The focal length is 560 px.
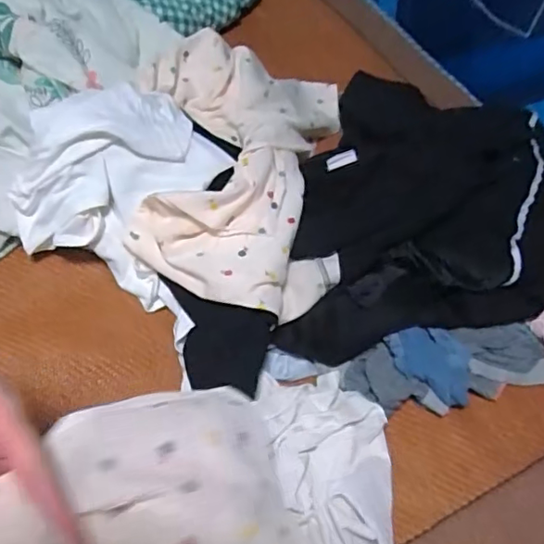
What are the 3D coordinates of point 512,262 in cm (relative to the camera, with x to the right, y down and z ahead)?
(29.7, -1.0, 74.0)

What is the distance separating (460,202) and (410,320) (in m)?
0.16

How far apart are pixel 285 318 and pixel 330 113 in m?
0.45

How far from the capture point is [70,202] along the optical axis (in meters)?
0.65

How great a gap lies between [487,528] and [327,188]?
0.41 m

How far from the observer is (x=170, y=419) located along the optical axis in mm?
420

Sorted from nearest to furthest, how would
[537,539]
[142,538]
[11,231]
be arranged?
[142,538]
[537,539]
[11,231]

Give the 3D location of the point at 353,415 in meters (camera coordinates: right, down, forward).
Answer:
(0.084, 0.152, 0.598)

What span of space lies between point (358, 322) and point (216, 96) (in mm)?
400

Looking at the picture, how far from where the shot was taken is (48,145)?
0.65m

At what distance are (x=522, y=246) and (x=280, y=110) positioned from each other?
0.37 metres

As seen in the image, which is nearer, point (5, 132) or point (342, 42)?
point (5, 132)

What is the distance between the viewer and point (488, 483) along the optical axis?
24.68 inches

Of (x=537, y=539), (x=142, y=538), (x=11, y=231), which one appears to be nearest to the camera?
(x=142, y=538)

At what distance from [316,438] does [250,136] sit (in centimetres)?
38.9

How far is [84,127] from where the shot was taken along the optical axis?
64.8cm

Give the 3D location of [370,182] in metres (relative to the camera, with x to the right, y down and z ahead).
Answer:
(0.117, -0.109, 0.711)

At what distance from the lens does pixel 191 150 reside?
71.0 cm

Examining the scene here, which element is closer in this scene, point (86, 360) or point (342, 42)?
point (86, 360)

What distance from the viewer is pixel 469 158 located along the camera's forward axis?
759 mm

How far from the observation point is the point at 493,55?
1.21 meters

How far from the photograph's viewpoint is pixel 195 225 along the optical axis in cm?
66.4

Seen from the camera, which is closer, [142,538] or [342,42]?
[142,538]
